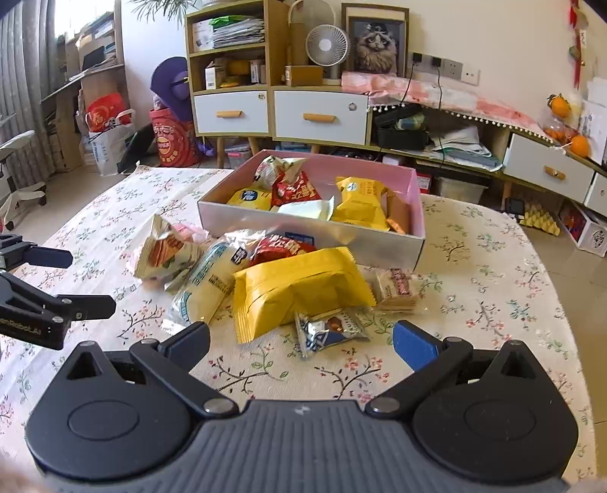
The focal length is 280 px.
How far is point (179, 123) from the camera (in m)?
1.22
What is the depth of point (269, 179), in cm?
37.2
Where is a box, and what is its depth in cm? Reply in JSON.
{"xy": [376, 248], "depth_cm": 27.5}
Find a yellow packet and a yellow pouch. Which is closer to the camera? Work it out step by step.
Yellow packet: at (319, 281), depth ≈ 21.6 cm
Yellow pouch: at (247, 197), depth ≈ 35.0 cm
Compare the depths: 21.6 < 35.0
Closer to the camera: yellow packet
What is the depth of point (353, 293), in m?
0.23
